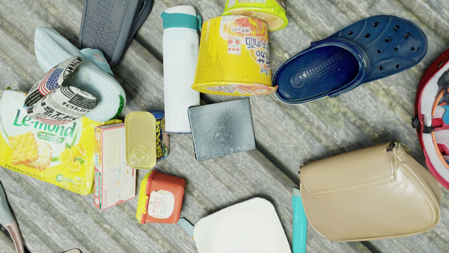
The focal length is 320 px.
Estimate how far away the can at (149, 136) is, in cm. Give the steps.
Opposite edges: (147, 111), (147, 169)
Actual size parallel to the image plane ~ 10.7 cm
Size in pixels = 169 - 111 = 58 px
Depth = focal length * actual size / size in pixels = 320 * 10.7 / 58 = 59.0 cm
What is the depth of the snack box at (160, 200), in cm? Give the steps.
Opposite edges: (156, 169), (156, 222)
Actual size parallel to the image plane ~ 10.0 cm
Size in pixels = 222 - 169 = 53 px
Depth = focal length * actual size / size in pixels = 320 * 10.0 / 53 = 60.4 cm
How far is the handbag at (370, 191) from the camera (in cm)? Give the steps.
Opposite edges: (299, 191), (442, 191)
Actual size parallel to the image plane ~ 23.1 cm
Size in pixels = 442 - 299 = 143 px
Depth = focal length * actual size / size in pixels = 320 * 23.1 / 143 = 51.7 cm
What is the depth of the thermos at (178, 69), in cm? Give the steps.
Opposite edges: (180, 5), (180, 134)
Actual size parallel to the image plane ~ 23.2 cm
Size in pixels = 134 - 5 = 129 px
Depth = focal length * actual size / size in pixels = 320 * 23.2 / 129 = 57.6 cm
